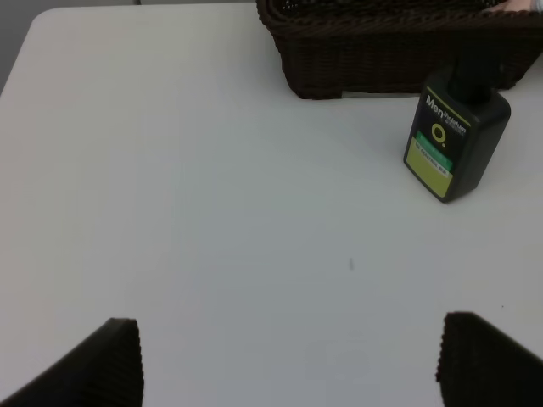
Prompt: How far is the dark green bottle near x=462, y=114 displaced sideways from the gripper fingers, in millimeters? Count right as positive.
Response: +129

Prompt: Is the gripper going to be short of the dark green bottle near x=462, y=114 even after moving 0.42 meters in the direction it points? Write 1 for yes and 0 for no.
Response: 0

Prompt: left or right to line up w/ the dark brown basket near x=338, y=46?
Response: right

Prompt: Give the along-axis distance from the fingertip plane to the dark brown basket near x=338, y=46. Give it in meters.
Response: 0.374

